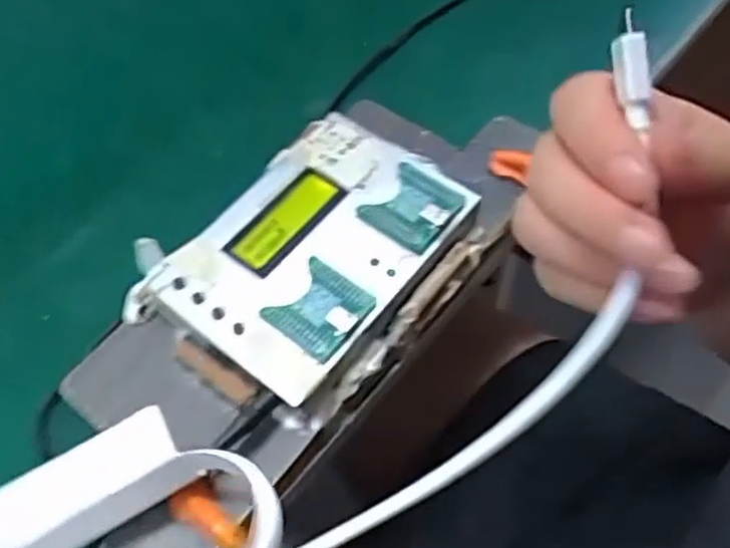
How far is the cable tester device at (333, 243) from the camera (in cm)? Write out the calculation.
Edge pixels: (403, 148), (216, 349)
Real span ≈ 13.9 cm
Span in pixels = √((403 − 216)² + (349 − 148)²) = 275 px
Focal length ≈ 740 px
Depth = focal length × real span / span in pixels = 740 × 13.9 / 275 = 37.4 cm
